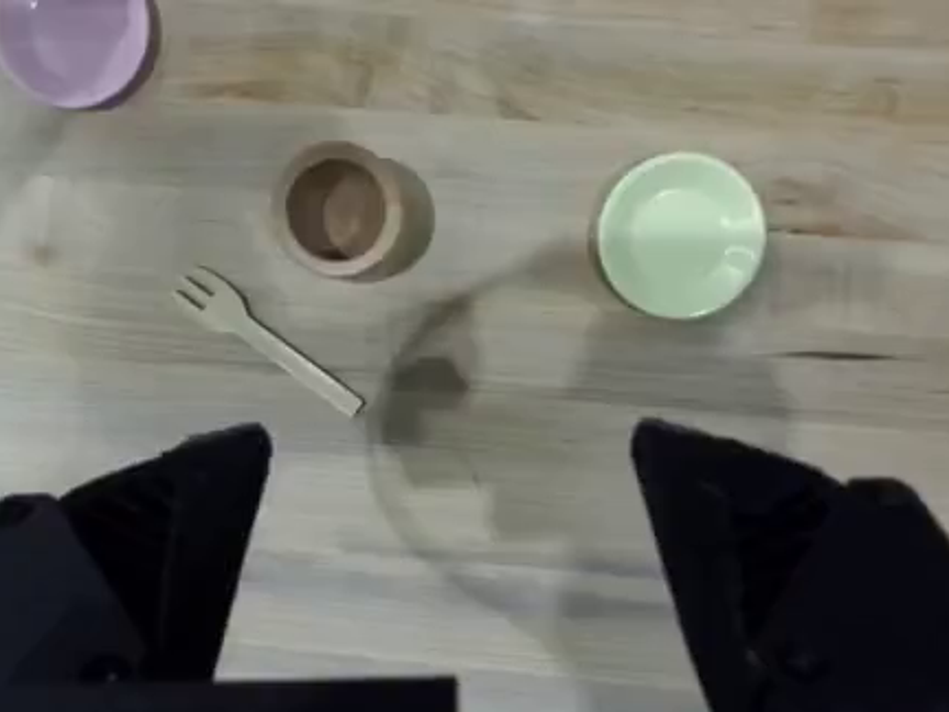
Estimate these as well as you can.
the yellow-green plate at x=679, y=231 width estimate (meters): 0.081
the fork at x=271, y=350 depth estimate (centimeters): 41.2
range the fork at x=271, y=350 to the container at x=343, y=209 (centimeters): 8.1
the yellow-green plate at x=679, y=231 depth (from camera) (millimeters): 393
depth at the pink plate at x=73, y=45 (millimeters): 400
